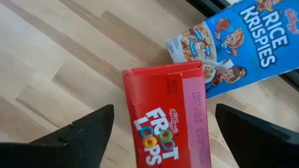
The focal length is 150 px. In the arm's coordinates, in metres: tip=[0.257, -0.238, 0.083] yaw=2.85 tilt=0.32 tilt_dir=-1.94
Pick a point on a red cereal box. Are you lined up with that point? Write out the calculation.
Red cereal box: pixel (169, 116)
Spot straight below the gripper: (167, 110)
Error right in the image ≈ -0.003 m
Error up in the image ≈ 0.003 m
Image right, in the arm's axes = (cos(yaw), sin(yaw)) = (cos(2.85), sin(2.85)) = (-0.958, 0.287)
Image up, in the arm's axes = (-sin(yaw), cos(yaw)) = (-0.287, -0.958)
Move = error right × image right + error up × image up = -0.003 × (-0.958, 0.287) + 0.003 × (-0.287, -0.958) = (0.002, -0.004) m
New position = tip + move = (0.257, -0.238) + (0.002, -0.004) = (0.259, -0.242) m
Length of the move = √(0.002² + (-0.004)²) = 0.004 m
Lined up (within 0.02 m)? 0.004 < 0.02, so yes
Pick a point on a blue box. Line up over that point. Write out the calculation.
Blue box: pixel (243, 42)
Spot straight below the gripper: (167, 110)
Error right in the image ≈ 0.075 m
Error up in the image ≈ 0.057 m
Image right, in the arm's axes = (cos(yaw), sin(yaw)) = (cos(2.85), sin(2.85)) = (-0.958, 0.287)
Image up, in the arm's axes = (-sin(yaw), cos(yaw)) = (-0.287, -0.958)
Move = error right × image right + error up × image up = 0.075 × (-0.958, 0.287) + 0.057 × (-0.287, -0.958) = (-0.088, -0.033) m
New position = tip + move = (0.257, -0.238) + (-0.088, -0.033) = (0.169, -0.271) m
Length of the move = √((-0.088)² + (-0.033)²) = 0.094 m
Lined up to begin with (within 0.02 m)? 0.094 ≥ 0.02, so no
